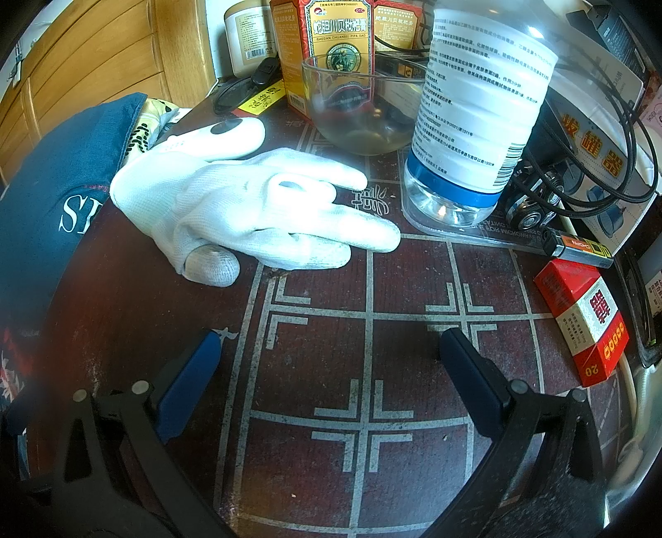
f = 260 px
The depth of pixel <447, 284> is 13.5 cm.
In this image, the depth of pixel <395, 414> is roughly 9.8 cm.
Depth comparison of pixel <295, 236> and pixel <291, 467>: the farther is pixel <295, 236>.
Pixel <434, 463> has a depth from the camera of 8.1 cm.
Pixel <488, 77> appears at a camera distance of 7.2 cm.
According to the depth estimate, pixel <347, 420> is 9.8 cm from the camera.
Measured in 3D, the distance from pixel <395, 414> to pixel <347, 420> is 2.2 cm.
